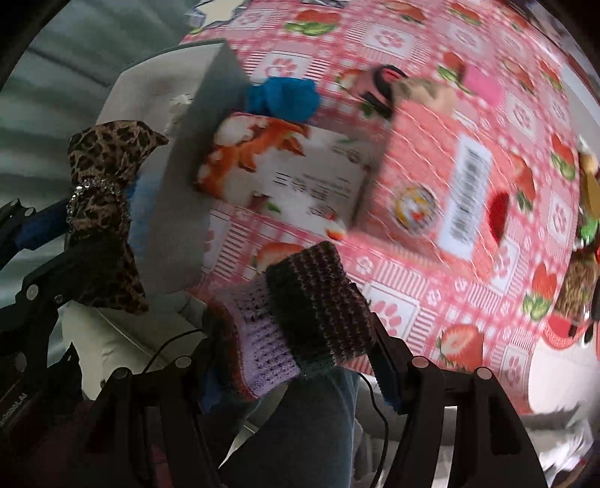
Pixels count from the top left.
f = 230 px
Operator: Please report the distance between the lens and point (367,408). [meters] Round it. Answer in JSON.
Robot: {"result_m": 0.80}
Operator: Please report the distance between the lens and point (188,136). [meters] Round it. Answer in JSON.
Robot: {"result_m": 0.17}
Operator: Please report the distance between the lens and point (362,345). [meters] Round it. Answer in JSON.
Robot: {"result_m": 0.08}
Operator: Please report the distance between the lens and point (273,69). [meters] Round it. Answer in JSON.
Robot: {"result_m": 0.24}
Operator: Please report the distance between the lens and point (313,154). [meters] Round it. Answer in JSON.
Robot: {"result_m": 0.18}
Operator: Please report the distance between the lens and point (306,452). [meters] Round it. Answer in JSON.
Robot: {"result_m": 0.20}
